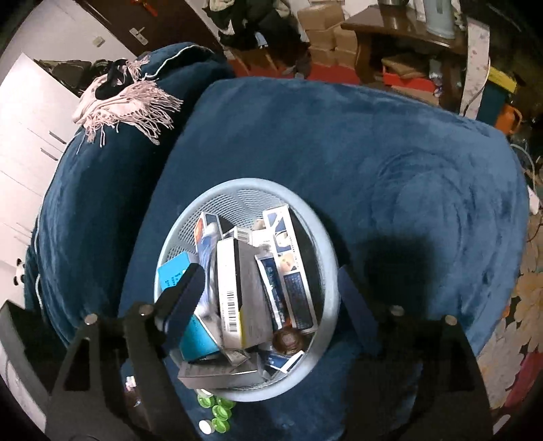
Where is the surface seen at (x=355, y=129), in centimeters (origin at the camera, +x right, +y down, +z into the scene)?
(11.6, -12.6, 24.7)

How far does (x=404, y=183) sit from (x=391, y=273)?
10.6 centimetres

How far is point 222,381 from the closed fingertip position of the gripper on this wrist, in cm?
11.8

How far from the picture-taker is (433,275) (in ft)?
0.545

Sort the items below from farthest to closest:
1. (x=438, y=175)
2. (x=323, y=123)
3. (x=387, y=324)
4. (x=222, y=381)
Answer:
(x=323, y=123) → (x=438, y=175) → (x=222, y=381) → (x=387, y=324)

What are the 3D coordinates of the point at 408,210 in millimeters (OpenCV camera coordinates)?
(156, -14, 200)

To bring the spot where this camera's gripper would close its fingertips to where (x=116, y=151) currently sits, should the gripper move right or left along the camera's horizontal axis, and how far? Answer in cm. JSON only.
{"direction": "left", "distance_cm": 33.2}

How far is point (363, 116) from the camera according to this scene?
244 millimetres

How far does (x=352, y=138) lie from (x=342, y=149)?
0.84 inches

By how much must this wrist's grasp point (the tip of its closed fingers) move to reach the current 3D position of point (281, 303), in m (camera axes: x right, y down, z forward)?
(0.009, 0.038, 0.052)

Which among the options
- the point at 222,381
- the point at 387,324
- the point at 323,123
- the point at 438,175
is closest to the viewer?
the point at 387,324

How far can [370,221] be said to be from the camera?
0.218m

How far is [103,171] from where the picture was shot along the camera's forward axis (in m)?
0.326

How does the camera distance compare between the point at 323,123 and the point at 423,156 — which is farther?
the point at 323,123

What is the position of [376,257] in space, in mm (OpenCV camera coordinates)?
(116, 38, 205)

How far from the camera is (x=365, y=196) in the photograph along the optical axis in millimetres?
227

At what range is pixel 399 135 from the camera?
0.716 feet

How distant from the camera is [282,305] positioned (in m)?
0.181

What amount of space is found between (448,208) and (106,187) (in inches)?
22.83

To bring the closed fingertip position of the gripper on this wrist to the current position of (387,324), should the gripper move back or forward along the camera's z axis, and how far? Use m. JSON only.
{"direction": "back", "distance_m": 0.061}

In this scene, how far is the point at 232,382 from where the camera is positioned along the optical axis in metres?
0.146

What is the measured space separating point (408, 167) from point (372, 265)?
12.8 cm

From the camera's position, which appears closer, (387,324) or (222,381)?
(387,324)

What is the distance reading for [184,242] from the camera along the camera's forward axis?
25.6 cm

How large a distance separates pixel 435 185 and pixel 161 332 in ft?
0.923

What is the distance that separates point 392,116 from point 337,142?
93mm

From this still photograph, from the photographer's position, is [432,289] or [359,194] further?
[359,194]
